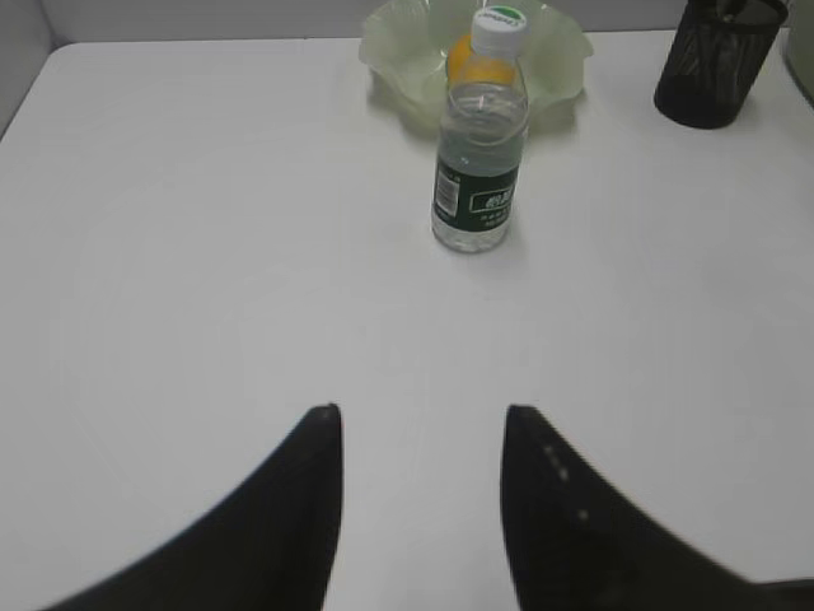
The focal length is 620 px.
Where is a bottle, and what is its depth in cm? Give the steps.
Pixel: (485, 121)
Opposite edges: (442, 123), (524, 135)
Size in the image = sqrt((524 - 442)^2 + (135 - 123)^2) = 83 px
True size: about 5.3 cm
Depth = focal length * true size / size in the image = 620 * 5.3 / 83 = 39.6 cm
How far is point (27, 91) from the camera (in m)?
0.594
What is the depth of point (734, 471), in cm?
36.5
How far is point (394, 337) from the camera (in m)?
0.419
